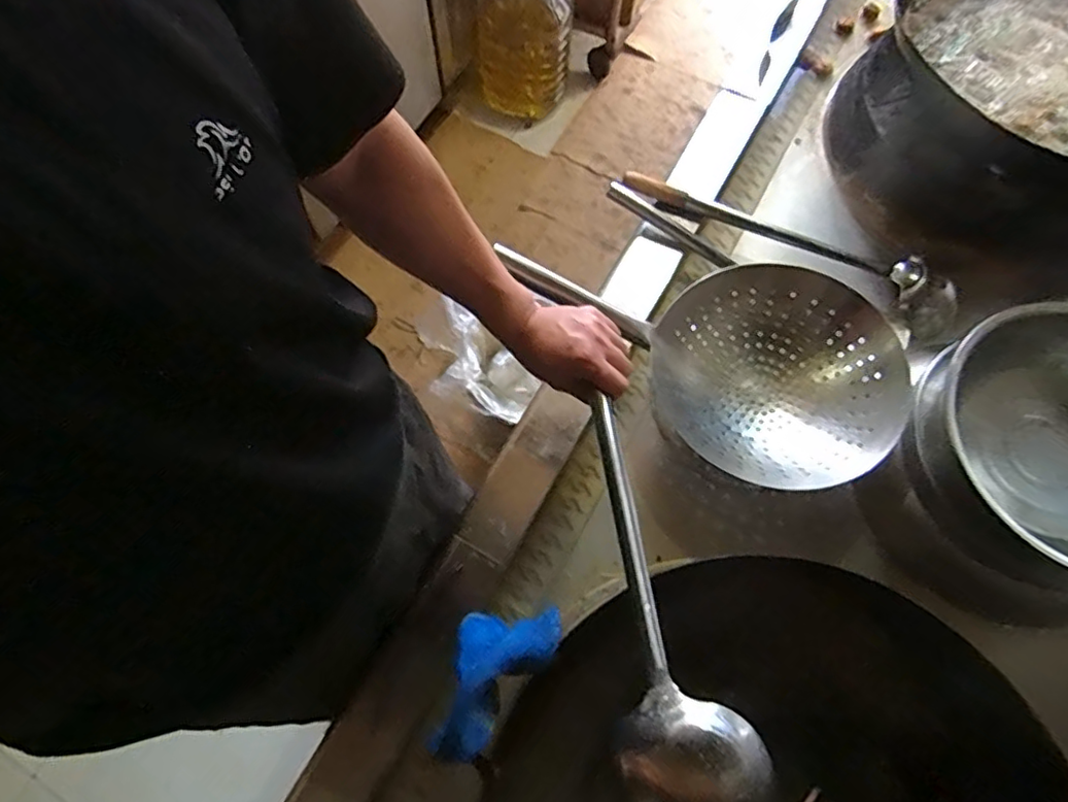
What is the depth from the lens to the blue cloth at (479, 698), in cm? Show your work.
Opposite edges: (496, 615), (460, 763)
Actual size parallel to the image plane: about 13.1 cm
Size in the image = sqrt((496 - 460)^2 + (763 - 615)^2) = 152 px
Focal length: about 610 px
Depth = focal length * actual size / size in the image = 610 * 13.1 / 152 = 52.6 cm
